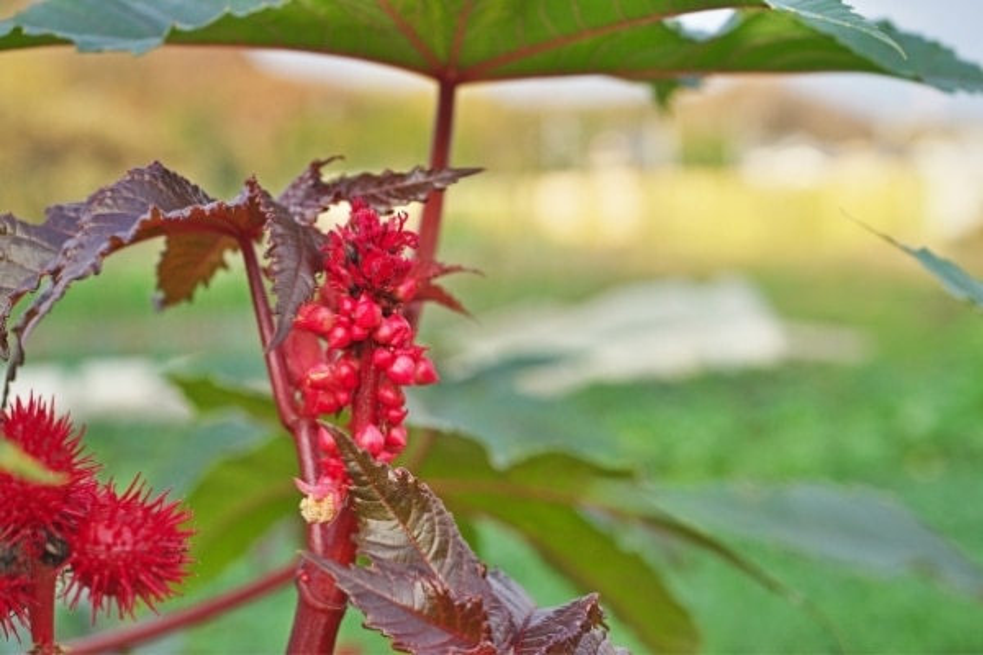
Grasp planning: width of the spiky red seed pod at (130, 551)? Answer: roughly 3.2 cm
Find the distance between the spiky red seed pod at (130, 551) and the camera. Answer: Roughly 44.6 cm from the viewpoint.
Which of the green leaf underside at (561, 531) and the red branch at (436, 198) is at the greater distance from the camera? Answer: I'd go with the green leaf underside.
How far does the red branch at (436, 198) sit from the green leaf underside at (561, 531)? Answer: The distance is about 20.3 cm.
